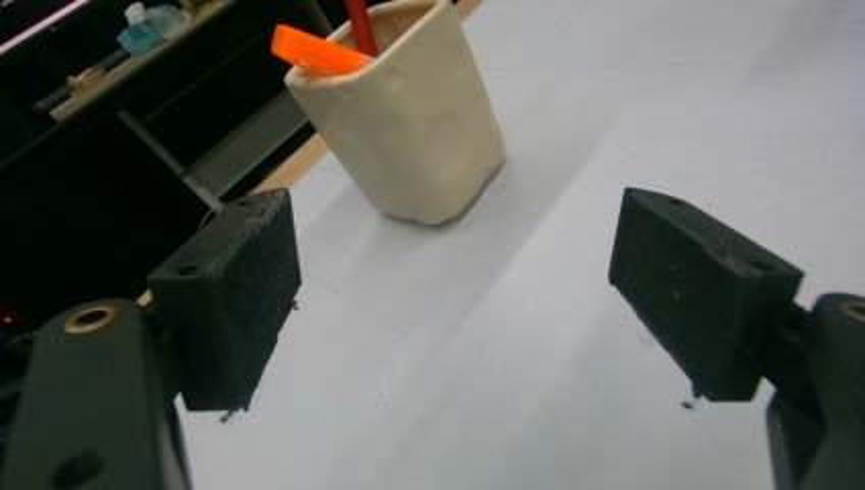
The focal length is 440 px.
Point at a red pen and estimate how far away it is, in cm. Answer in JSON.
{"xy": [362, 27], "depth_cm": 26.1}
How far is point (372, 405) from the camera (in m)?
0.21
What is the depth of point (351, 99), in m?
0.21
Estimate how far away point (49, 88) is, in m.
1.26
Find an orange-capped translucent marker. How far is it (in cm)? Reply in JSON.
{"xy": [325, 58], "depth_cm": 21.3}
